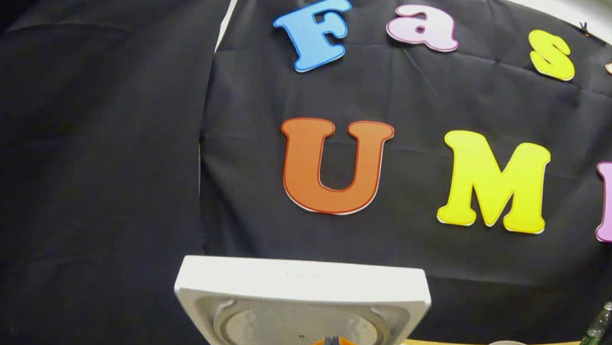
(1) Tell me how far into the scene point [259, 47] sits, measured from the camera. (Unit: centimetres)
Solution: 83.5 centimetres
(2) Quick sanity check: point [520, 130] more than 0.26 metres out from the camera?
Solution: yes
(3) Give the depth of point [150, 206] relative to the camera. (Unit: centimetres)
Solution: 65.6 centimetres
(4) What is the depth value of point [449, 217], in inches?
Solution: 25.3 inches
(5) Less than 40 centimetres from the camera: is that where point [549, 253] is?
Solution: no
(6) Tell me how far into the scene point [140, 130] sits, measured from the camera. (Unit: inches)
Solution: 24.9 inches
